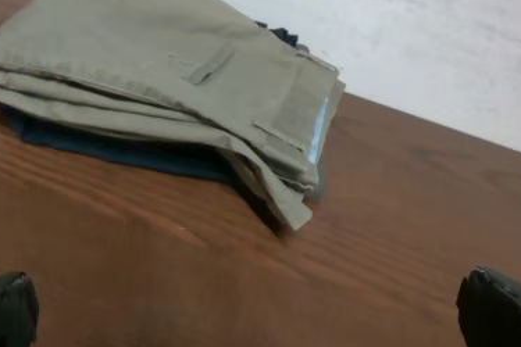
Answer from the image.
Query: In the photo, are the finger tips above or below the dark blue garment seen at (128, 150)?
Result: below
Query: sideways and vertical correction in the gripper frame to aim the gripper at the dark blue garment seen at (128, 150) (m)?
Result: left by 0.098 meters; down by 0.102 meters
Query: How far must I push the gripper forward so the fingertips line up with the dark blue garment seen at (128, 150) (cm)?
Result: roughly 25.3 centimeters
